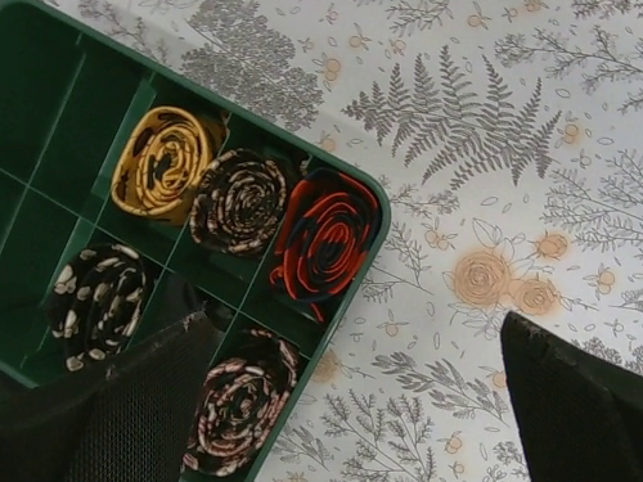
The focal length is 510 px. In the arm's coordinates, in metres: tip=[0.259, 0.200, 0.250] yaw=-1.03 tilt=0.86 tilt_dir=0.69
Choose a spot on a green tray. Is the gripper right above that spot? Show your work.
Green tray: at (52, 98)
Where the gripper would land: (409, 274)
Offset right in the image ≈ -0.286 m
Offset up in the image ≈ 0.140 m
Image right, in the arm's axes = (cos(yaw), sin(yaw)) = (cos(-1.03), sin(-1.03)) = (0.515, -0.857)
Image up, in the arm's axes = (-sin(yaw), cos(yaw)) = (0.857, 0.515)
Move = offset right · image right + offset up · image up = -0.286 · (0.515, -0.857) + 0.140 · (0.857, 0.515) = (-0.027, 0.317) m
Goal = tip + move = (0.259, 0.200) + (-0.027, 0.317) = (0.232, 0.517) m
Length of the move = √((-0.027)² + 0.317²) = 0.318 m
Lined up (within 0.02 m)? 0.318 ≥ 0.02, so no
